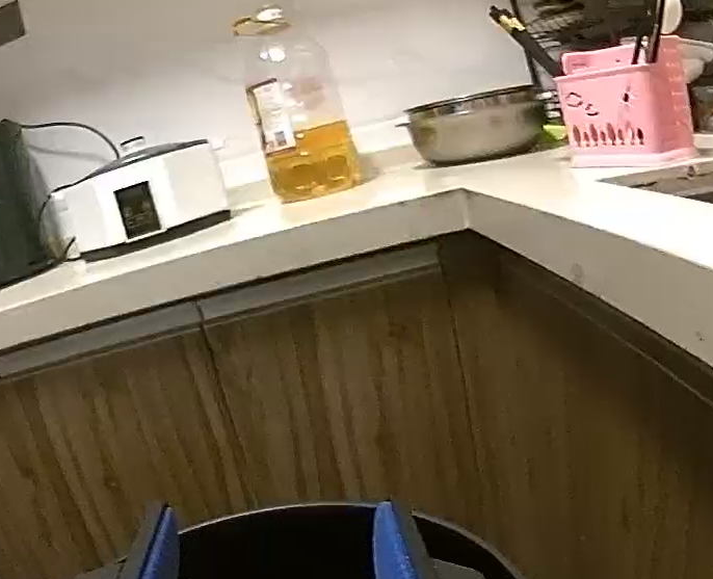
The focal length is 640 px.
Input: What distance is the spot at (x=461, y=365) from the camera at?
Options: 312.8 centimeters | 156.7 centimeters | 624.2 centimeters | 78.5 centimeters
Output: 78.5 centimeters
Input: The spot at (x=102, y=340) is less than 140 centimeters from camera, true?
Options: No | Yes
Output: Yes
Input: For this image, determine the depth of the spot at (x=331, y=154).
Options: 51.5 centimeters | 104.1 centimeters | 210.3 centimeters
Output: 104.1 centimeters
Input: Would you say the spot at (x=390, y=304) sits under 32 centimeters away from the camera?
Options: No | Yes
Output: No
